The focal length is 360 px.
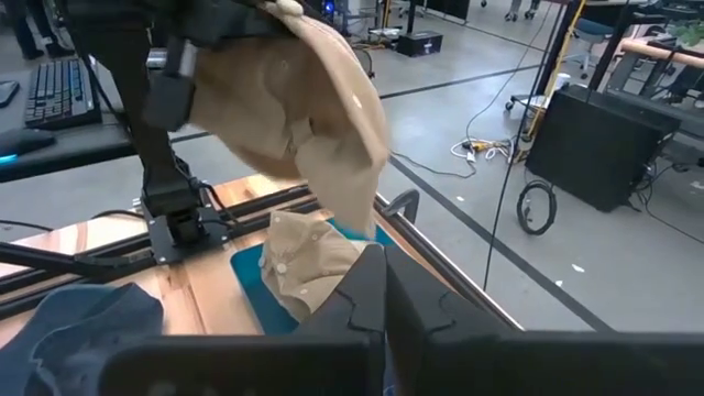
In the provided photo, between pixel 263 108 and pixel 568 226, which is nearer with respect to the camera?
pixel 263 108

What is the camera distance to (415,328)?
0.070 m

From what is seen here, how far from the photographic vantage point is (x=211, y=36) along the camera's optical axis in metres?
0.213

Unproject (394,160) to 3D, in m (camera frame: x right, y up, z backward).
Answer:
(0.328, 0.299, -2.627)

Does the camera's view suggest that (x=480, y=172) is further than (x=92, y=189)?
Yes

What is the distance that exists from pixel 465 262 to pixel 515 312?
0.338m

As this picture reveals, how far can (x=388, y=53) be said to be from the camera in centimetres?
471.7

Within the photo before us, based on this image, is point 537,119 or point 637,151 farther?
point 537,119

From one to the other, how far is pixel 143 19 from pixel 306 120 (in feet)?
0.968

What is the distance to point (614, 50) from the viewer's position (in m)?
2.621

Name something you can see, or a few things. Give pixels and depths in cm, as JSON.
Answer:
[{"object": "tan hat", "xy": [298, 105], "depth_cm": 26.6}]

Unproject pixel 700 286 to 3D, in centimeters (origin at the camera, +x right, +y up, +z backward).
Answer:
(176.0, -43.0, -177.6)

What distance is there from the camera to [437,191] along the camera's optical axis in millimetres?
2315

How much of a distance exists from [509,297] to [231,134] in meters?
1.712

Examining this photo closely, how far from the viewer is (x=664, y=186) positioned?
8.065 ft

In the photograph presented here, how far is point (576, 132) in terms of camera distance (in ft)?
7.075

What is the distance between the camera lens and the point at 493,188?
2367mm

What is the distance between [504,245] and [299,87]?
1931 millimetres
